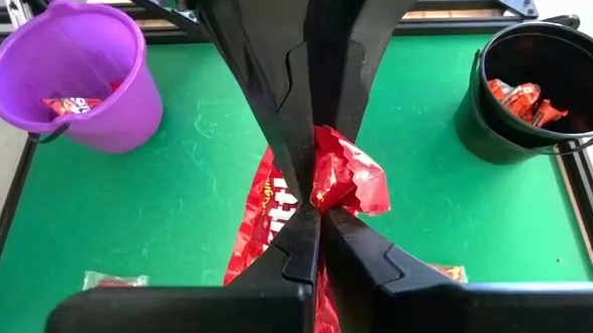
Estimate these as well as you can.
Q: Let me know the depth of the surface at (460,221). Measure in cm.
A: 40.5
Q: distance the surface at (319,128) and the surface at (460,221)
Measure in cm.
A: 36.6
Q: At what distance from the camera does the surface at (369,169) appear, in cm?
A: 9.8
